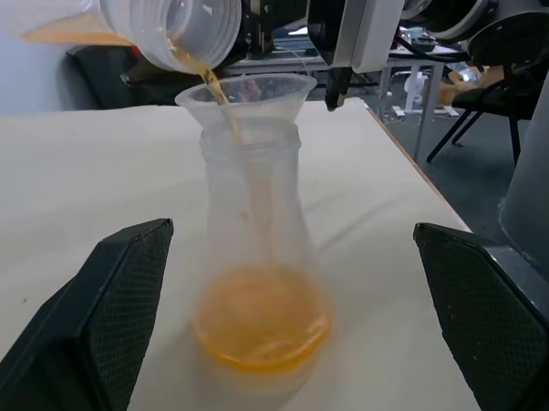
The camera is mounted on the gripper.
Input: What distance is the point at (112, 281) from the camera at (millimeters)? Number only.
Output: 63
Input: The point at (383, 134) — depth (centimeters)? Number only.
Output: 50.3
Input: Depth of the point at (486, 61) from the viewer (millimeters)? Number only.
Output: 299
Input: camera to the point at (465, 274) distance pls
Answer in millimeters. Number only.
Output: 78
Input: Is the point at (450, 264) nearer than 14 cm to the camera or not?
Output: yes
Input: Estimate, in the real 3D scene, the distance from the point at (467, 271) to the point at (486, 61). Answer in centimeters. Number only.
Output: 29.1
